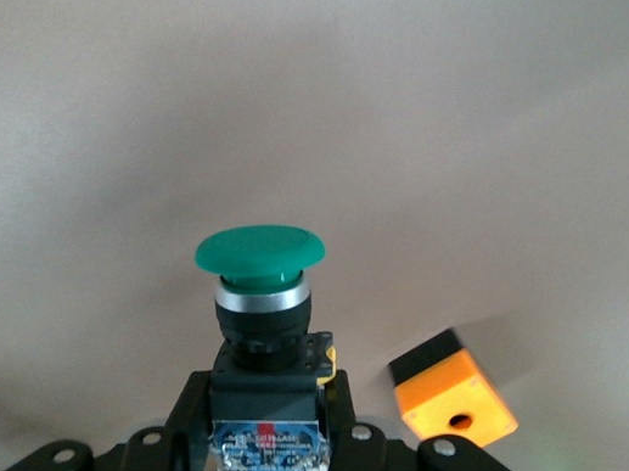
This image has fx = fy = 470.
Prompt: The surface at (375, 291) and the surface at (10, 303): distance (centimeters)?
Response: I'd say 32.3 centimeters.

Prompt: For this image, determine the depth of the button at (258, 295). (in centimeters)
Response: It's 13.7 centimeters away.

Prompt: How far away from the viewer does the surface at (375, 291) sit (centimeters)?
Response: Close to 42.0 centimeters.

